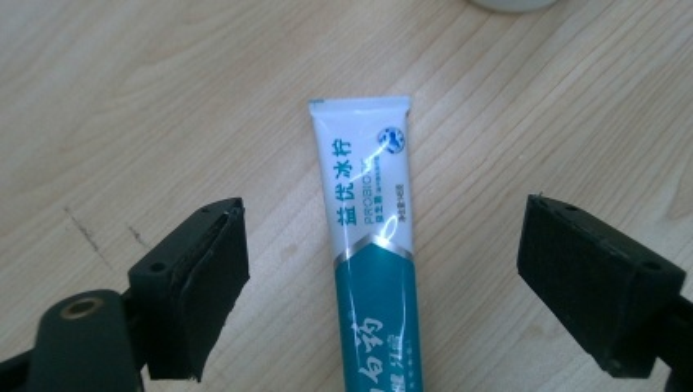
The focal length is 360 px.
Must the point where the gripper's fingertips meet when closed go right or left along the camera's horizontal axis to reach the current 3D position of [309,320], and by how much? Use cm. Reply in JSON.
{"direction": "left", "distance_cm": 2.7}

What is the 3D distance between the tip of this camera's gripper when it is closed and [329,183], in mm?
46

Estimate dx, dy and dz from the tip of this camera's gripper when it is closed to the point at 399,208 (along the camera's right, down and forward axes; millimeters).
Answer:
(13, -2, 39)

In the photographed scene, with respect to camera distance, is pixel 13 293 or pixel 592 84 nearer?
pixel 592 84

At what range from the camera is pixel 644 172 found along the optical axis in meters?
0.16

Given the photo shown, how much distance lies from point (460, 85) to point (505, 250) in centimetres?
8.0

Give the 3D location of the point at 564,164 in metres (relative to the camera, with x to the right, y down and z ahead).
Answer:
(0.099, -0.015, 0.160)

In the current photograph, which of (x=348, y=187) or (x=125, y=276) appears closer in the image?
(x=348, y=187)

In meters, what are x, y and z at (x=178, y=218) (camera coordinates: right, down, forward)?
(-0.084, 0.011, 0.176)

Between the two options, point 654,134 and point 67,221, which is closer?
point 654,134

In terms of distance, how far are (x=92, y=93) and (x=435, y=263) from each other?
196 mm

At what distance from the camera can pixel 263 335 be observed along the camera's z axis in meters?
0.17

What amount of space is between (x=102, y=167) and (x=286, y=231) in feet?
0.34

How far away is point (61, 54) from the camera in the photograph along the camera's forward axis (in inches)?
7.44

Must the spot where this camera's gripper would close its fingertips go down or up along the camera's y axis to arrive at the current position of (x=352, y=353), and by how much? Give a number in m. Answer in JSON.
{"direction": "down", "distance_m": 0.056}

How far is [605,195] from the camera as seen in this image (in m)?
0.16

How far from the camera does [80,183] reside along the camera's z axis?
0.599 ft

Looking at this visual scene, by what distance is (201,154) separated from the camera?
177 millimetres

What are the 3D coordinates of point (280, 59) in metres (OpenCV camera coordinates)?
(-0.033, -0.068, 0.177)

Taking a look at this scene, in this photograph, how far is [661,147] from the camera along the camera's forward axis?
15.7cm

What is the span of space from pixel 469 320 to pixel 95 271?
0.18 m

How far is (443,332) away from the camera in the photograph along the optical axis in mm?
160

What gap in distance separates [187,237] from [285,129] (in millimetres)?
108

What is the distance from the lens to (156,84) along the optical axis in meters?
0.18

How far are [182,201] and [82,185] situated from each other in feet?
0.18
